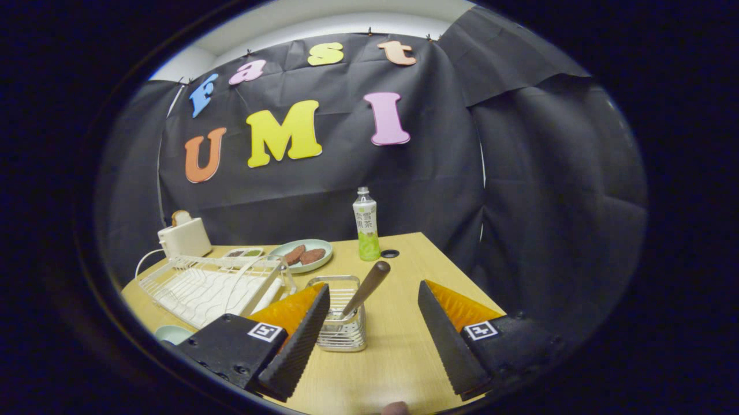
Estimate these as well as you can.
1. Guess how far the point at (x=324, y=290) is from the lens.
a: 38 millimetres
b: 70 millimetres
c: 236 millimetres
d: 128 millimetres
d
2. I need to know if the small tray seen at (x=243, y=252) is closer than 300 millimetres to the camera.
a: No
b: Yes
a
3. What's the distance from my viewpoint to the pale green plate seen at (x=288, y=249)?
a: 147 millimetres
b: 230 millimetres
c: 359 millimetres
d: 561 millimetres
d
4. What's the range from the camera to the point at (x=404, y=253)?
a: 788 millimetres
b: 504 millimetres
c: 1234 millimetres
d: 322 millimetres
b
